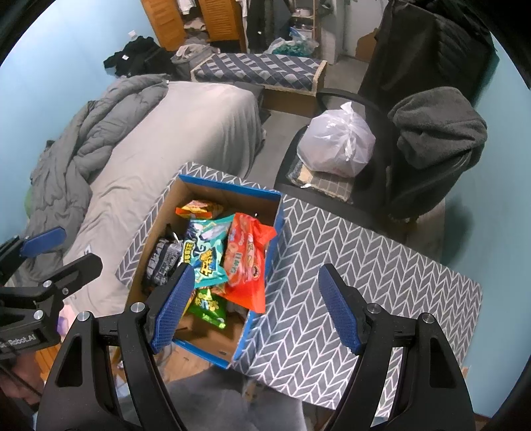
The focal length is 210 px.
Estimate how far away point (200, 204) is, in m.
0.415
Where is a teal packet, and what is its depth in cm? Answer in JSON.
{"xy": [205, 237], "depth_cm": 36.0}
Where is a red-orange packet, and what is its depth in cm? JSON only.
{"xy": [244, 262], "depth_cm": 29.4}
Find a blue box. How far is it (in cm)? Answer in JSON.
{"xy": [218, 346], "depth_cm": 32.4}
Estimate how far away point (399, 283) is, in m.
0.343
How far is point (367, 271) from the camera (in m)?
0.368
